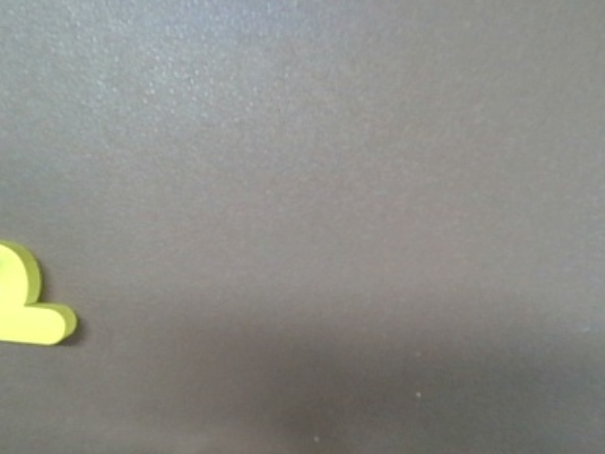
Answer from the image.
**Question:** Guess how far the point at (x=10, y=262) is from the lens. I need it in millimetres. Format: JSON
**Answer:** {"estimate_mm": 142}

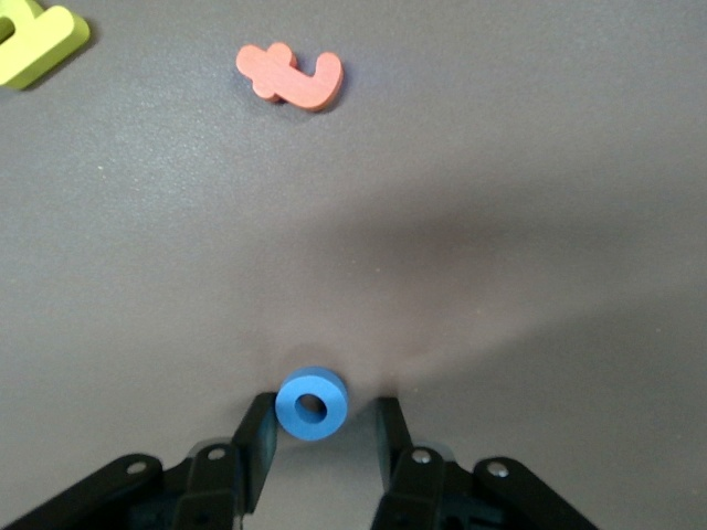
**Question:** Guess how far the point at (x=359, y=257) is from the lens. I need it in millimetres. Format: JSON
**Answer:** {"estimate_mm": 143}

